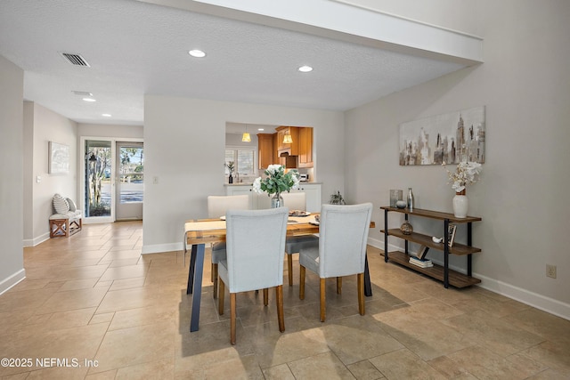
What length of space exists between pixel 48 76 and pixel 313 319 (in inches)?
160

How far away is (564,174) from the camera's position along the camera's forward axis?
2.42 meters

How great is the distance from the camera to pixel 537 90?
258 cm

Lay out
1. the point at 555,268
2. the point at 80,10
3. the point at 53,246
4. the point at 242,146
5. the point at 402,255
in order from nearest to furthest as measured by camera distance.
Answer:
the point at 80,10 < the point at 555,268 < the point at 402,255 < the point at 53,246 < the point at 242,146

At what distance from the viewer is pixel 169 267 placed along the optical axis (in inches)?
144

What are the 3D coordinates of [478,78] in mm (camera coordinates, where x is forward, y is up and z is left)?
(3062, 1155, -2010)

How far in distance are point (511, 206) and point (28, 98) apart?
653 centimetres

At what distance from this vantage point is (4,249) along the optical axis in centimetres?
296

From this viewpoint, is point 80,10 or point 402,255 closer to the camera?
point 80,10

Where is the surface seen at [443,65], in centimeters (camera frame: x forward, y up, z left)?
(312, 132, -167)

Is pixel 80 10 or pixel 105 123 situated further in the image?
pixel 105 123

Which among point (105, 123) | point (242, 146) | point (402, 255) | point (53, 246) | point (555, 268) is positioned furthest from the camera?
point (242, 146)

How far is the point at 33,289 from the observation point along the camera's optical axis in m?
2.95

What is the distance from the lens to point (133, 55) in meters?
2.86

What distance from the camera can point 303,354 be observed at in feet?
6.24

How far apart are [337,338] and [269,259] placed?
731 millimetres

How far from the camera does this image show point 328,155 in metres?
5.35

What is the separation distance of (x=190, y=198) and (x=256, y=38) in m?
2.77

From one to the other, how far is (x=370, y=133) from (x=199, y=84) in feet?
8.83

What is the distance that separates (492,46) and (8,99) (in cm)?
489

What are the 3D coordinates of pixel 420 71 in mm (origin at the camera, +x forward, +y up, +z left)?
(3320, 1333, -1528)

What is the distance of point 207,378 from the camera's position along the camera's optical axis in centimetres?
168

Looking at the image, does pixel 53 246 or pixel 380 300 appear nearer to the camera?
pixel 380 300
